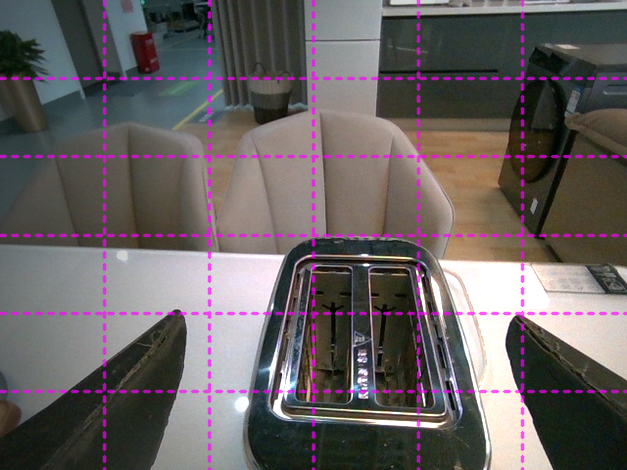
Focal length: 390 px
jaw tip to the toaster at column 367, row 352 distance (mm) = 192
